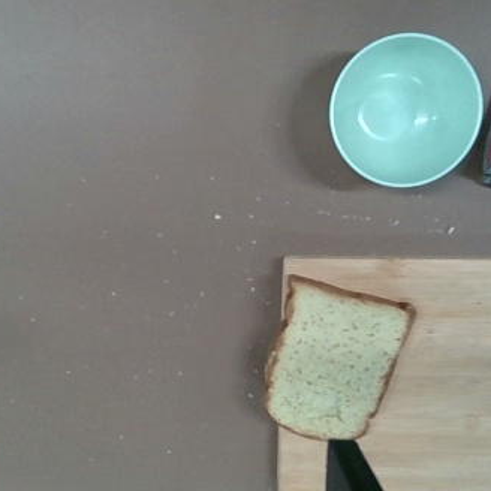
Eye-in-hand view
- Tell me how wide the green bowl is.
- 0.117 m
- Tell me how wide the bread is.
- 0.107 m
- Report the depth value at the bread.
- 0.513 m
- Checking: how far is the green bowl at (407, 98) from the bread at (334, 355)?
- 0.231 m
